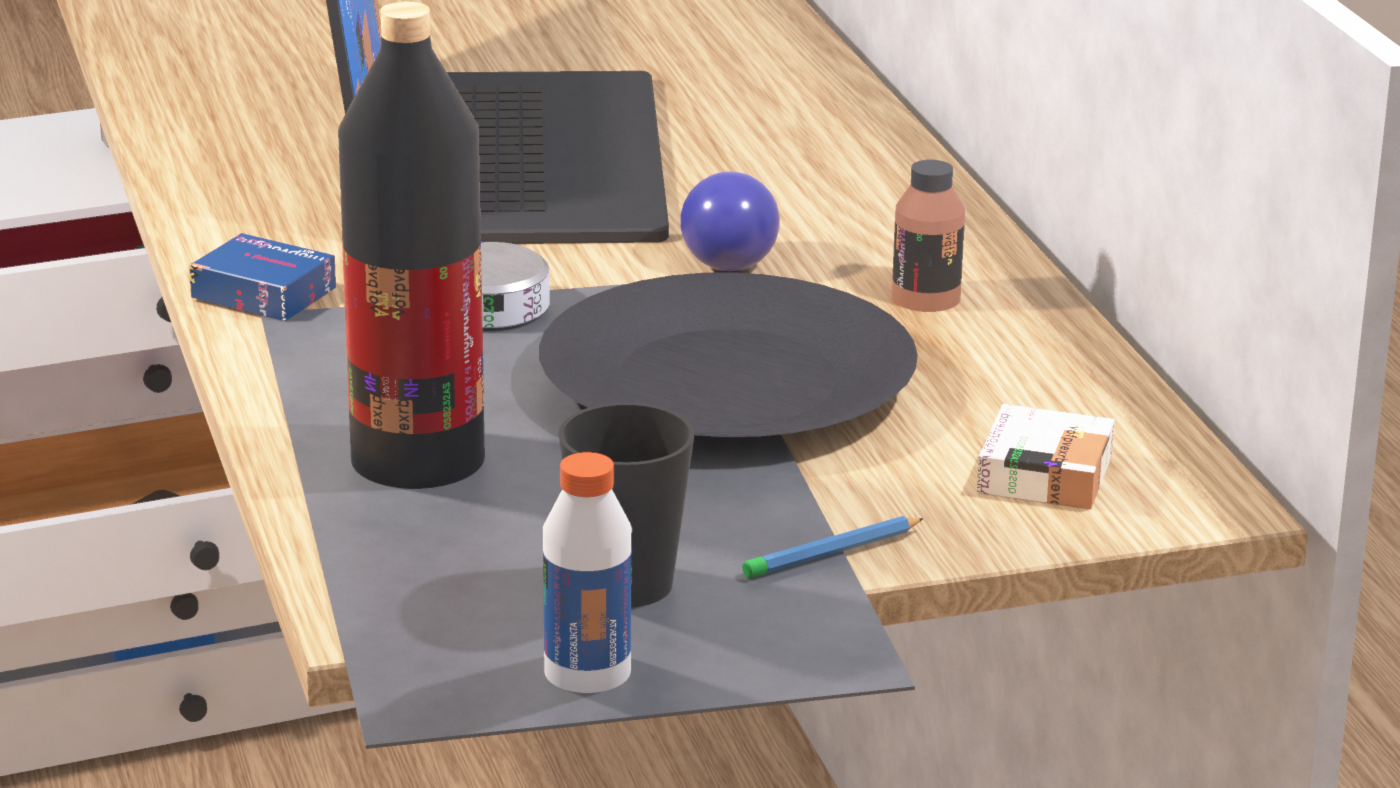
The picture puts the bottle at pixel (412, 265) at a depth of 2.08m.
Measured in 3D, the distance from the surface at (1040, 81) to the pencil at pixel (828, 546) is 0.58m.
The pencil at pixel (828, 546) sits 2.07m from the camera.
